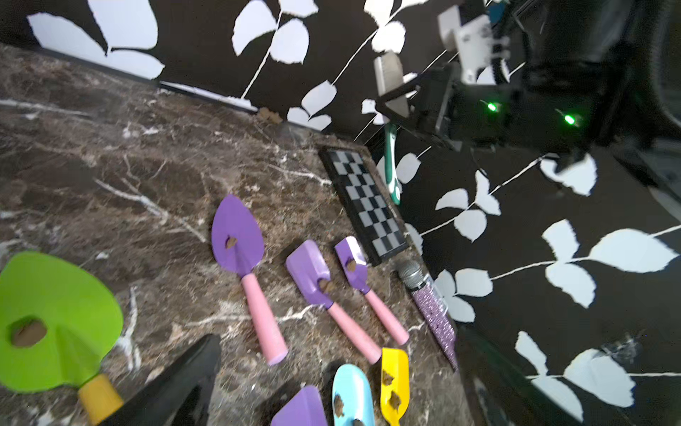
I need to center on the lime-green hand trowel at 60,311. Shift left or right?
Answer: To bring the tool in line with the lime-green hand trowel at 60,311, nudge it left.
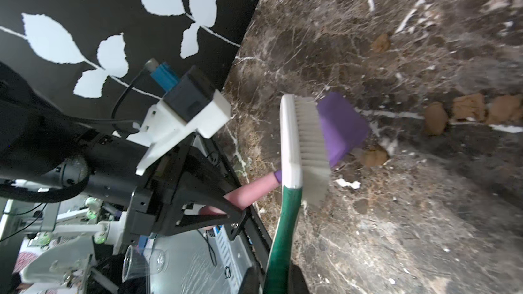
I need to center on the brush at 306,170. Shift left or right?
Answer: To bring the tool in line with the brush at 306,170, nudge it right.
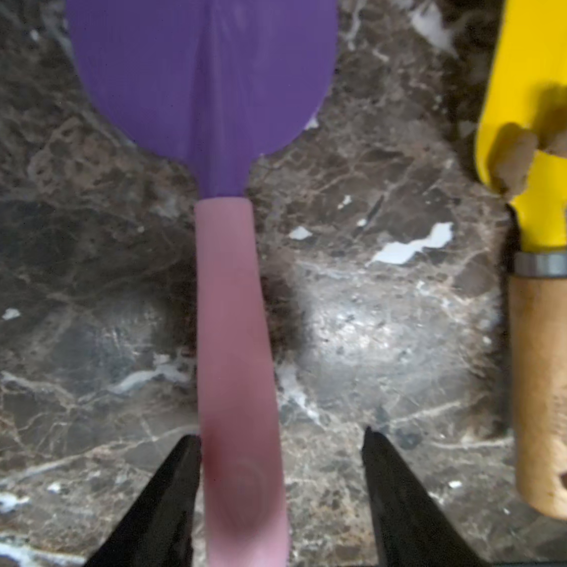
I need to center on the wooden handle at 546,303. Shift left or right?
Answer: To bring the tool in line with the wooden handle at 546,303, nudge it right.
